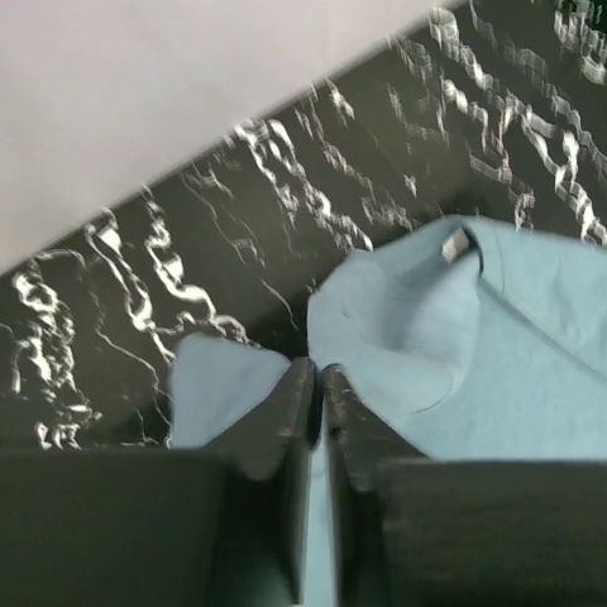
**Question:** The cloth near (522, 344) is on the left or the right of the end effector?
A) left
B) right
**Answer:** B

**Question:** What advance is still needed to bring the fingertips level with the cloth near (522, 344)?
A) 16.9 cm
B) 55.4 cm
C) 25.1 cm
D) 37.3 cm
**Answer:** A

